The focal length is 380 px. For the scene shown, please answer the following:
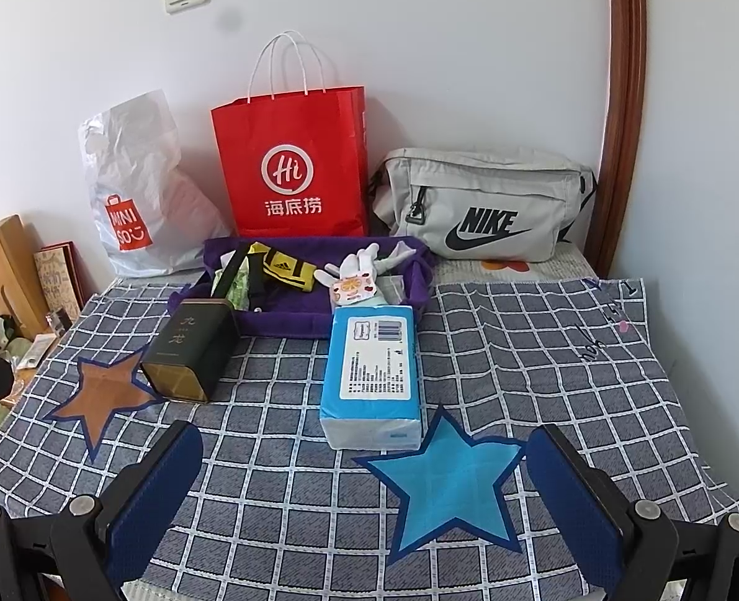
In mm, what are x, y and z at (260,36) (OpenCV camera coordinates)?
(-189, -469, 539)

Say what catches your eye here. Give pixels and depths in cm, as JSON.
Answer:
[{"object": "crinkly blue tissue pack", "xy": [373, 369], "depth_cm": 36.1}, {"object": "checked woven cloth", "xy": [513, 352], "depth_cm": 44.3}, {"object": "glossy dark tin", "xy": [188, 349], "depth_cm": 38.5}]

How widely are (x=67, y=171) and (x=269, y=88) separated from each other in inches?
21.70

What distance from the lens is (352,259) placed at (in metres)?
0.572

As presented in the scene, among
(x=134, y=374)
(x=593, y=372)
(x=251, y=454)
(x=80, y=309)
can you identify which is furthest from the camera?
(x=80, y=309)

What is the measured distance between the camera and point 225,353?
44.1 centimetres

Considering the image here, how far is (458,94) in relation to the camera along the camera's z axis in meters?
0.601

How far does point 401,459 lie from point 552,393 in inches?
7.42

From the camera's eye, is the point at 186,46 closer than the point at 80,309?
Yes

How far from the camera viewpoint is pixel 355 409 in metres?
0.326

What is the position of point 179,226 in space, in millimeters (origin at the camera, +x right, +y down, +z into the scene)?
(-312, -123, 566)

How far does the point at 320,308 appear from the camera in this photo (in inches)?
20.64

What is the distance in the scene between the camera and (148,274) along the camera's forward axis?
2.031 feet

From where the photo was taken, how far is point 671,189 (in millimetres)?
477

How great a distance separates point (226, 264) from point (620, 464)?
1.970 ft

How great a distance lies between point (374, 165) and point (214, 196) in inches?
12.89

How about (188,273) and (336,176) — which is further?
(188,273)

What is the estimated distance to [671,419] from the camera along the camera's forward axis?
0.323m
